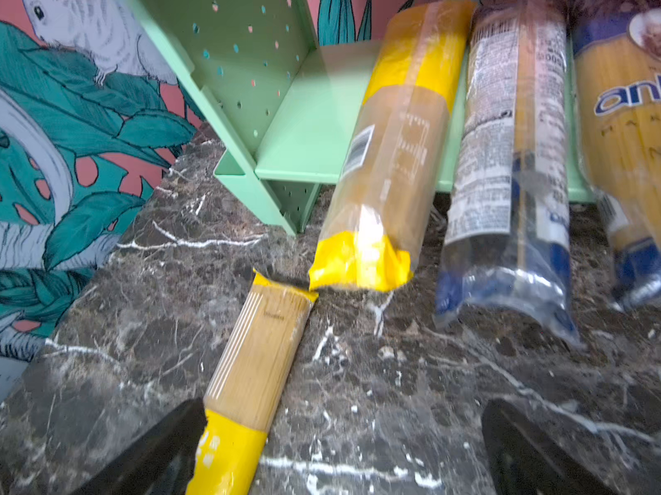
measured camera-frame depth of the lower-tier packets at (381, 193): 16.8 centimeters
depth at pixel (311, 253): 37.0 centimeters
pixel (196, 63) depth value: 22.0 centimeters
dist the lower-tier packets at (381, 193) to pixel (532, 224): 8.0 centimeters
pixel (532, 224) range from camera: 13.8 centimeters
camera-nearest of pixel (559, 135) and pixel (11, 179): Pixel (559, 135)
